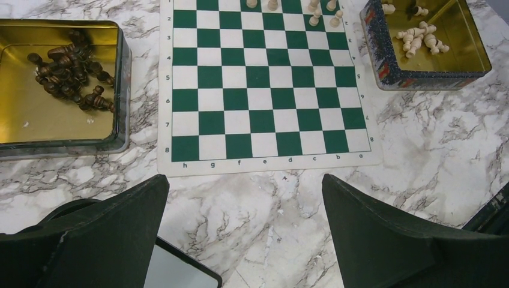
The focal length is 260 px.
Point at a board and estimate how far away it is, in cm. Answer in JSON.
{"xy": [266, 110], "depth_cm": 39.4}
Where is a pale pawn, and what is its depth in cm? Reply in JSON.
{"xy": [334, 21], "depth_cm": 45.7}
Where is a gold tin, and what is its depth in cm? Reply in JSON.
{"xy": [48, 129], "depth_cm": 34.0}
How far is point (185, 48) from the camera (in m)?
0.406
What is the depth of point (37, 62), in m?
0.344
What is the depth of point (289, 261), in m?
0.338
